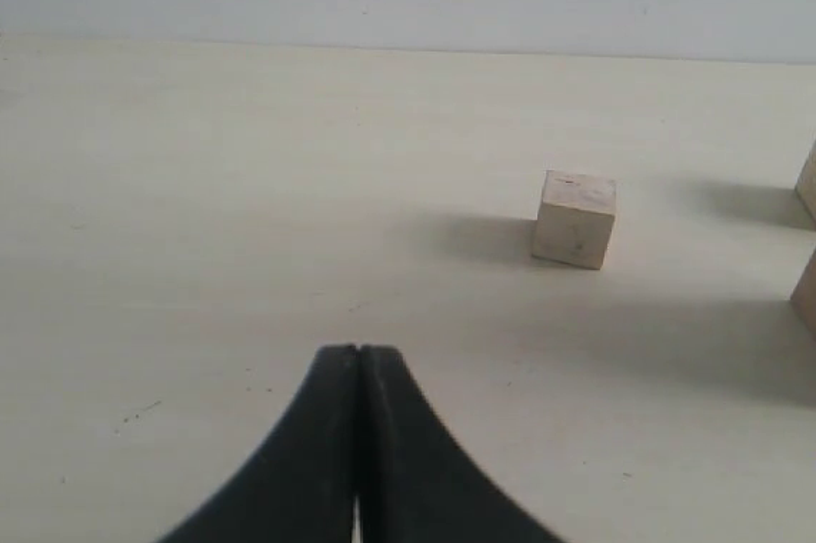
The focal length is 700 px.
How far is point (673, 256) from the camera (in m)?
0.422
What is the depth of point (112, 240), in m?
0.424
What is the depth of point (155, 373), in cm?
34.2
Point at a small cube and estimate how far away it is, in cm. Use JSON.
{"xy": [575, 227], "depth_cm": 39.8}
